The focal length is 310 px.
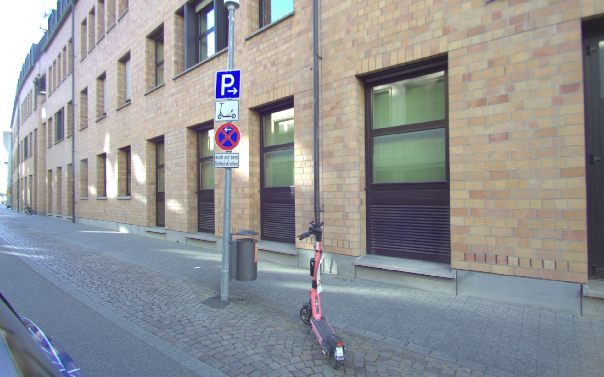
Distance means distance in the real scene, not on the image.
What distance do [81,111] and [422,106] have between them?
1913 cm

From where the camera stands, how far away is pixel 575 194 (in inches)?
148

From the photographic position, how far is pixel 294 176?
7215 millimetres

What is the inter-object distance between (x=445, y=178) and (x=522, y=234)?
131cm

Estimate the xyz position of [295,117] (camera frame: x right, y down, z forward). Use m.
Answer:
(-0.03, -1.41, 6.46)

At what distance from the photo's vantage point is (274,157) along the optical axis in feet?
25.4

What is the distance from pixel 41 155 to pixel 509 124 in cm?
3182

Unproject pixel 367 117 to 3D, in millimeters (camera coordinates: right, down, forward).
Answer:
(1294, -1257, 5755)

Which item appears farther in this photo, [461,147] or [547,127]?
[461,147]

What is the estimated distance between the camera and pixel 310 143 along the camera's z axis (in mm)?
6180

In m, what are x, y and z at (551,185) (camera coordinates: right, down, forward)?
(3.15, -0.02, 3.89)

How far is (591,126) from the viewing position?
3686mm

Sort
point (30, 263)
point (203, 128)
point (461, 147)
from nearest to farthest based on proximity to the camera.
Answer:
1. point (461, 147)
2. point (30, 263)
3. point (203, 128)

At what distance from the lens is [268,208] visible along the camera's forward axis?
24.9 feet

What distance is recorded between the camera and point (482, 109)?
14.3 feet

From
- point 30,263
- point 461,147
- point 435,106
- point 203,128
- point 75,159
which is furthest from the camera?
point 75,159

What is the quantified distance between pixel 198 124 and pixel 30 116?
28.8m

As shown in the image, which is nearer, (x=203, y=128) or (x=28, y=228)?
(x=203, y=128)

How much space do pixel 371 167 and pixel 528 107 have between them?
7.86ft

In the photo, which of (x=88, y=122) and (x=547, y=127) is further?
(x=88, y=122)

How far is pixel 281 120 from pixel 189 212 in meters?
4.16

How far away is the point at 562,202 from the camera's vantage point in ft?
12.6

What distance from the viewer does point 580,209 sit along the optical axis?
12.3 feet
